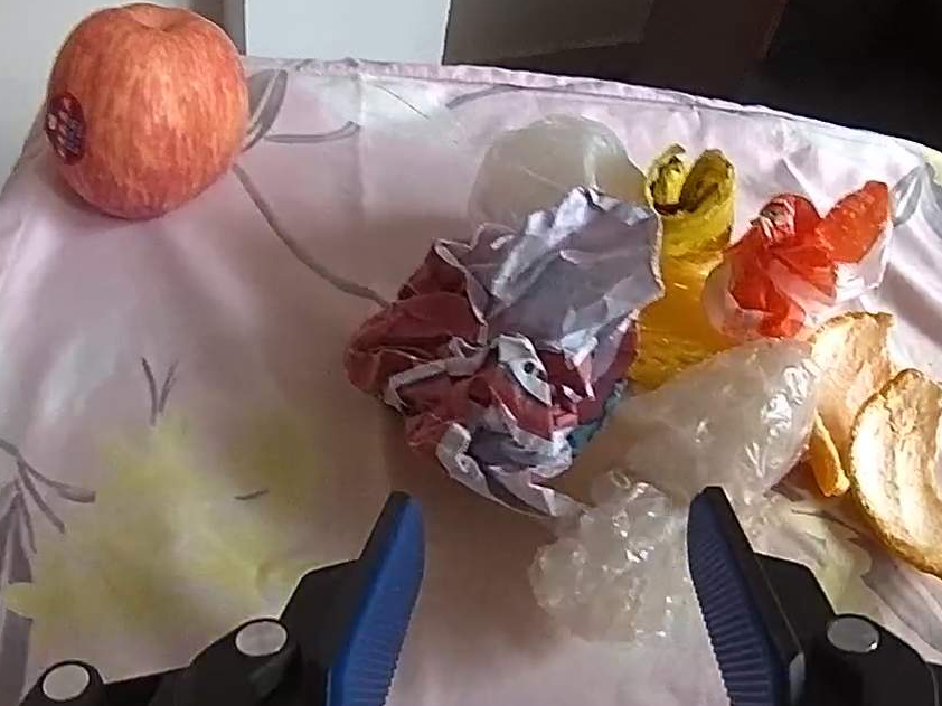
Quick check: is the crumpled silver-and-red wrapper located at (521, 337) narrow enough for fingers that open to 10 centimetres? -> Yes
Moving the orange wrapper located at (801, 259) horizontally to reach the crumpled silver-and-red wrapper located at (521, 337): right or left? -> left
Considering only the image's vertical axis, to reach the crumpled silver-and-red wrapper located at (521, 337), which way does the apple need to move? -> down
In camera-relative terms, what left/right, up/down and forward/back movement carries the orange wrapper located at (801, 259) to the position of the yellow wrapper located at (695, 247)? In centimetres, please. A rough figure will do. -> 3 left, 0 up, 1 forward
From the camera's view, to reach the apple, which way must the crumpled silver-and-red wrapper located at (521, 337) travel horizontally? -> left
